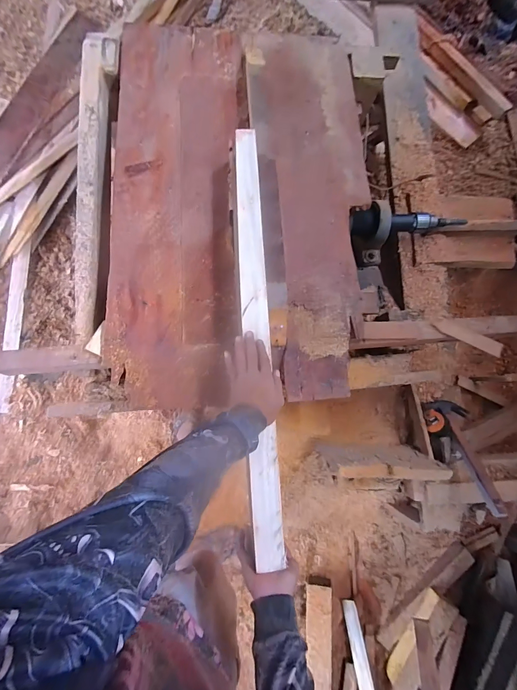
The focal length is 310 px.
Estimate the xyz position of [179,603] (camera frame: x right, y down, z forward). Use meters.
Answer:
(-0.124, 0.404, 0.482)

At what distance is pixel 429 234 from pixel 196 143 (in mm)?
759

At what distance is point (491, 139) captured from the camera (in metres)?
1.439

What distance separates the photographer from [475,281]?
115.0cm

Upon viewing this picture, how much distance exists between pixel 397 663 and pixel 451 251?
1.406 metres

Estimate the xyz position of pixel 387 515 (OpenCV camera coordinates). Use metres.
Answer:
(0.479, 0.636, 1.150)

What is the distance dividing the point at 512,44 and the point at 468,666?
260.9cm

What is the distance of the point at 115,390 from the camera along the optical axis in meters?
0.754

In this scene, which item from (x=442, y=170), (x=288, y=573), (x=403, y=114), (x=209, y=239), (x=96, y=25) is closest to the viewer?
(x=288, y=573)

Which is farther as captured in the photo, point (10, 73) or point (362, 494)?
point (10, 73)

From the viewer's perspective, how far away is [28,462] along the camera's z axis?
1.129m

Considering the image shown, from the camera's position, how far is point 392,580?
44.45 inches

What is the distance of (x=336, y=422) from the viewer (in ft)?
3.603

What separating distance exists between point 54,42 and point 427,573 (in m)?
2.791

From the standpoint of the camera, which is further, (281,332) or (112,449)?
(112,449)

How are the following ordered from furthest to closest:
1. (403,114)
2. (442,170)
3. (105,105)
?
(442,170) → (403,114) → (105,105)

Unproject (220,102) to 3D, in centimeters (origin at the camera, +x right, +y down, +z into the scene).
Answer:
(-10.7, -68.4, 87.1)

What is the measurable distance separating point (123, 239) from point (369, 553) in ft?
4.380

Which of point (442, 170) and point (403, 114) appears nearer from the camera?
point (403, 114)

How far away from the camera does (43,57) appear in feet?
4.614

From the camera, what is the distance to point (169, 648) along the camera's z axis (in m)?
0.296

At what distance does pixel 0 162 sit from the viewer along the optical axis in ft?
4.199

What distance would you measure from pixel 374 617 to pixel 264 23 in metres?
2.863
